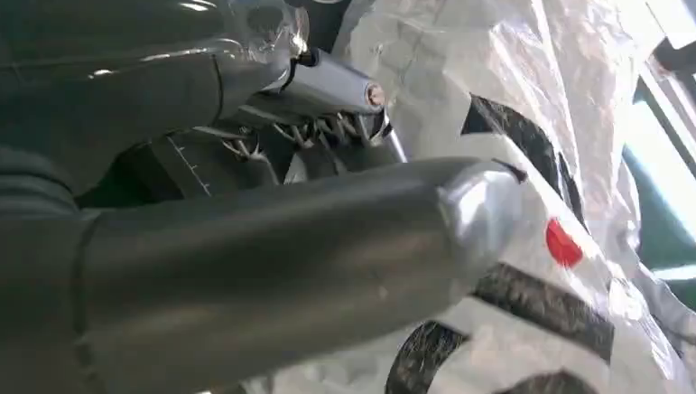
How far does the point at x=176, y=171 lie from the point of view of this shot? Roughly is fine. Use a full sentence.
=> From where the picture was taken, the point at x=176, y=171 is about 6 inches away.
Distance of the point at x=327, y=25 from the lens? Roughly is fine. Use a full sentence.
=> Along the camera's viewing axis, the point at x=327, y=25 is 9 inches out.
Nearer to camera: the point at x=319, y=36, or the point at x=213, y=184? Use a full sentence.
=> Out of the point at x=319, y=36 and the point at x=213, y=184, closest to the camera is the point at x=213, y=184.
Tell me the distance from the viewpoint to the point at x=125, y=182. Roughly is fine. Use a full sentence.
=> The point at x=125, y=182 appears at a camera distance of 7 inches.
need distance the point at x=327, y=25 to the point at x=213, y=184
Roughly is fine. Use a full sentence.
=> The distance separating the point at x=327, y=25 and the point at x=213, y=184 is roughly 5 inches.
